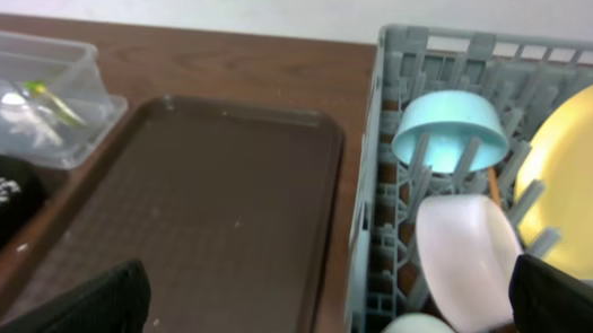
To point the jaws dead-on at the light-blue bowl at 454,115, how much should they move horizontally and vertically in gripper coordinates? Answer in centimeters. 12.4 centimeters right, 3.9 centimeters down
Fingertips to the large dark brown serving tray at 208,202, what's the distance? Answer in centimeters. ~35.9 centimeters
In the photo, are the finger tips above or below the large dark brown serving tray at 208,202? Below
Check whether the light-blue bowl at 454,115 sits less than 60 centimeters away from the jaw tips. Yes
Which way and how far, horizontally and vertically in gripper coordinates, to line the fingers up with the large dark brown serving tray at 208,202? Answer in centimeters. 13.5 centimeters left, 15.7 centimeters down
